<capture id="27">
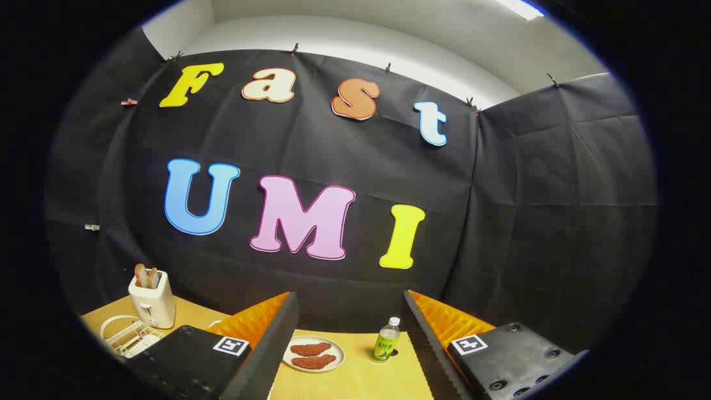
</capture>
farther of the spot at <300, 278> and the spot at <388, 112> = the spot at <388, 112>
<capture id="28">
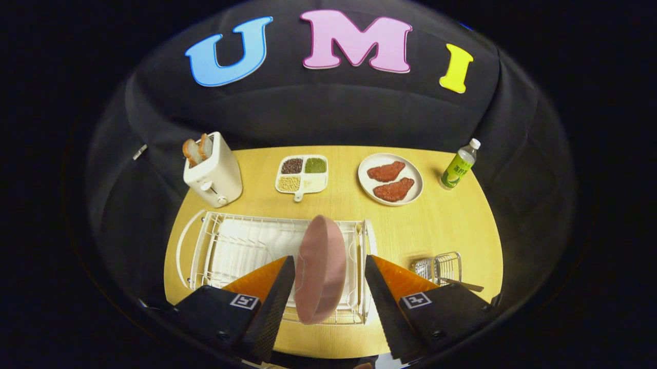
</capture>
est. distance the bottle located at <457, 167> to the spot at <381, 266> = 45.4 cm
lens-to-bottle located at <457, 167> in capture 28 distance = 39.2 cm
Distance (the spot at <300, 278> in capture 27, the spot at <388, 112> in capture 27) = 86.9 cm
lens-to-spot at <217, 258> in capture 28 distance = 32.9 cm
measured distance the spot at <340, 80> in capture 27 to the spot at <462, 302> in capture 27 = 131.0 cm
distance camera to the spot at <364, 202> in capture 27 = 80.4 cm
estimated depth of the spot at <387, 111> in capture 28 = 53.2 cm
